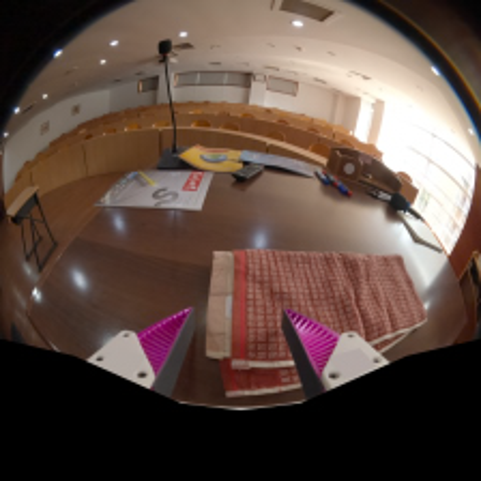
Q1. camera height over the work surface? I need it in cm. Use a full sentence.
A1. The lens's height over the work surface is 21 centimeters.

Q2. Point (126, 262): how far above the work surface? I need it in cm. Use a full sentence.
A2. Relative to the work surface, the height of point (126, 262) is 0 centimeters.

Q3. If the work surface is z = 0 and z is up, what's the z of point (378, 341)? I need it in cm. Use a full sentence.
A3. Point (378, 341) is 2 centimeters above the work surface.

